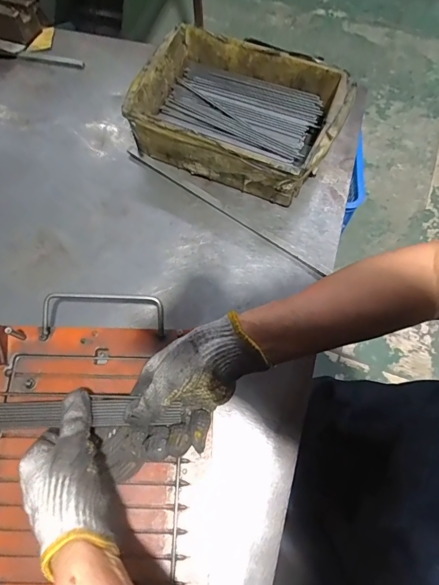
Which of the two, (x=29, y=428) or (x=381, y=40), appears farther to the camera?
(x=381, y=40)

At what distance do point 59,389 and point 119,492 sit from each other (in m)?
0.12

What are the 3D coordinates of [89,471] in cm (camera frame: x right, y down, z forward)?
(-10.4, 14.3, 30.1)

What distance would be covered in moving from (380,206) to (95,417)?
1.22 metres

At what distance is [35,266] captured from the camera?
459 millimetres

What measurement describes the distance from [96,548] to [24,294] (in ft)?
0.95

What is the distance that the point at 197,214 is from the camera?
0.48m

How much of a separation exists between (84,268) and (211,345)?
218mm

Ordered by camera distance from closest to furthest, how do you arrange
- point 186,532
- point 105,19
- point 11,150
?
point 186,532, point 11,150, point 105,19

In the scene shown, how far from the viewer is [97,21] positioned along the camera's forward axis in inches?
69.33

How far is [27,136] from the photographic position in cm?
56.8

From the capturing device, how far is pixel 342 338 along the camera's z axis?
0.35 meters

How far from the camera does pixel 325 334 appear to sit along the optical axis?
0.34 m

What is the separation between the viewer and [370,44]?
158.1 cm

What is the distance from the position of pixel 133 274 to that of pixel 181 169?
0.16 metres

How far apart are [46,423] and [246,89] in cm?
48.1

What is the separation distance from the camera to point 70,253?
47.0 cm

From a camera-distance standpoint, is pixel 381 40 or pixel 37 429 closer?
pixel 37 429

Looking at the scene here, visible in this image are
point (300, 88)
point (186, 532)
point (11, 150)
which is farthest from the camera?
point (11, 150)

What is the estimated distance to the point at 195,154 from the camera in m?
0.47

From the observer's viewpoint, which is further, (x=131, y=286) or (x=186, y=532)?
(x=131, y=286)

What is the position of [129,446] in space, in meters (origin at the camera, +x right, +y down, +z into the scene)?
(-0.082, 0.140, 0.343)

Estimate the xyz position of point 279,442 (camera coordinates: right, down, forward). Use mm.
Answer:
(63, 157, 395)
